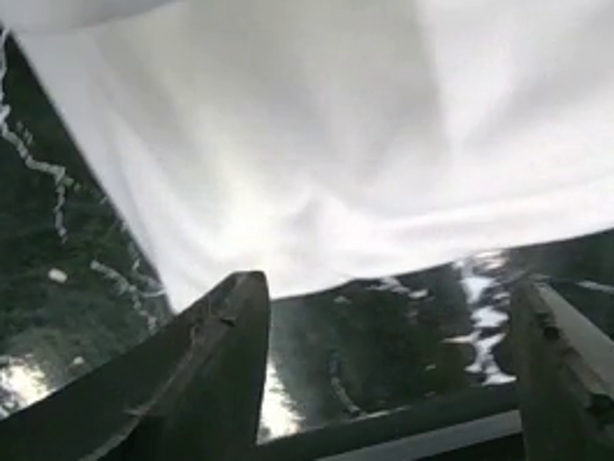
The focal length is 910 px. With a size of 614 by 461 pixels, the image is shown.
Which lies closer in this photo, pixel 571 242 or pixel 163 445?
pixel 163 445

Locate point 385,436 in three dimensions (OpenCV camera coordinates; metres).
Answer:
(0.024, 0.062, 0.274)

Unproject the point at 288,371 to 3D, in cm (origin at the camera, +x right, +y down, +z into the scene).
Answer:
(-0.4, 3.8, 24.9)

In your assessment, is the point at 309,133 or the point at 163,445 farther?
the point at 309,133

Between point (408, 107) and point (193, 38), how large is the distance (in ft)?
0.144

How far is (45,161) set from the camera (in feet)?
0.642

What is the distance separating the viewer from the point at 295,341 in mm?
241

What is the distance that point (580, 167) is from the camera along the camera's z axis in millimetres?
187

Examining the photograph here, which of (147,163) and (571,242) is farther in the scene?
(571,242)

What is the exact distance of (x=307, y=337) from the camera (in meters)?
0.240

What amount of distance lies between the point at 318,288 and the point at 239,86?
0.057 meters

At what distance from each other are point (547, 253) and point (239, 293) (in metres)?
0.118

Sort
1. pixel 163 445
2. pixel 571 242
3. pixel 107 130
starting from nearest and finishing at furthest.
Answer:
pixel 163 445, pixel 107 130, pixel 571 242

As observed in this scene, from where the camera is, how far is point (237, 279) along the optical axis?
0.474 feet

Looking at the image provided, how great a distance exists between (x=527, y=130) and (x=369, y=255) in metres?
0.046

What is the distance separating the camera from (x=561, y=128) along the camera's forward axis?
18.2cm

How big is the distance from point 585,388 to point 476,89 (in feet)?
0.299

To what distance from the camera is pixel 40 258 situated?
0.700ft

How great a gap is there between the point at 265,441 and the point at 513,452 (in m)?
0.082

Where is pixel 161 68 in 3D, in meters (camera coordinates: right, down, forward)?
(-0.027, -0.031, 0.174)

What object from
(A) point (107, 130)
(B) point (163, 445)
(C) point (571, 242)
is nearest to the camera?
(B) point (163, 445)

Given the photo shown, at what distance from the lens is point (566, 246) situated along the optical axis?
0.228 meters

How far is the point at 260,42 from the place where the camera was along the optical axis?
0.170 meters
